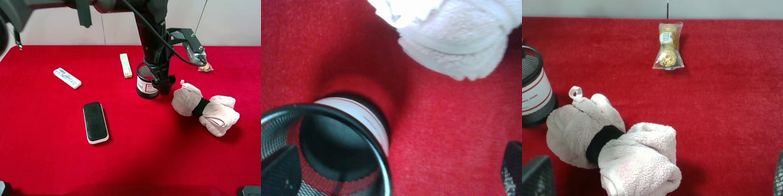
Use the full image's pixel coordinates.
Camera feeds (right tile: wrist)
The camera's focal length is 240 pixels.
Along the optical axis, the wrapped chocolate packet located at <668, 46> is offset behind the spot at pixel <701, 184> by 17.7 cm.
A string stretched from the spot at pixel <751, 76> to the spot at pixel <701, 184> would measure 27.0 cm.
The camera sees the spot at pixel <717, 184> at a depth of 35.8 cm.
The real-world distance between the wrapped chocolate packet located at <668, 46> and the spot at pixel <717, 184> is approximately 30.8 cm.
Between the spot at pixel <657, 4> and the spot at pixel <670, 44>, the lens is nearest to the spot at pixel <670, 44>.
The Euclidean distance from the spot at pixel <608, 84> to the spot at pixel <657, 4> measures 29.7 cm.
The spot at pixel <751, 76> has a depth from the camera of 51.1 cm.
